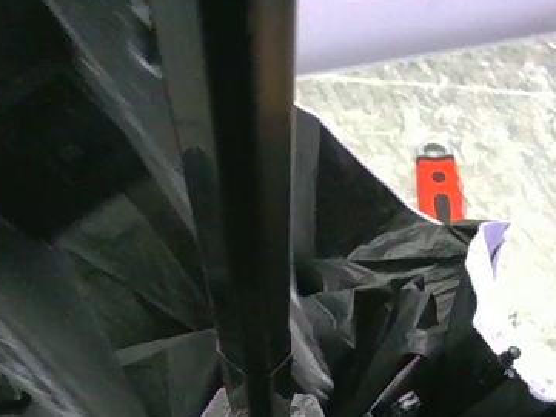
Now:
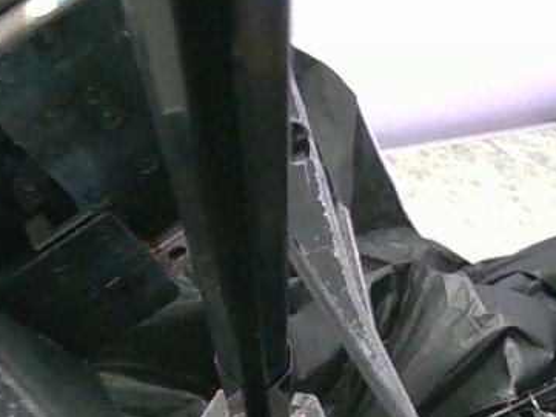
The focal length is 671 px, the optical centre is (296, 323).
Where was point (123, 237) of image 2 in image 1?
moved
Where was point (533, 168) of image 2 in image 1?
out of view
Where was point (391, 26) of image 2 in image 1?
out of view
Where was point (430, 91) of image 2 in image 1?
out of view
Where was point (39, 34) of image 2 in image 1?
moved
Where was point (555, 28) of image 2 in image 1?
out of view
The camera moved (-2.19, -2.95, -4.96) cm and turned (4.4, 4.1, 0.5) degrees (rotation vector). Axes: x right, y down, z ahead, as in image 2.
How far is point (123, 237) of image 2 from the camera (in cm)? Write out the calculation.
Same point in image 1: it moved, so can't triangulate
Depth by eye ≈ 17.6 cm
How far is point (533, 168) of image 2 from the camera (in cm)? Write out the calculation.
Same point in image 1: out of view, so can't triangulate
Depth by eye ≈ 75.0 cm
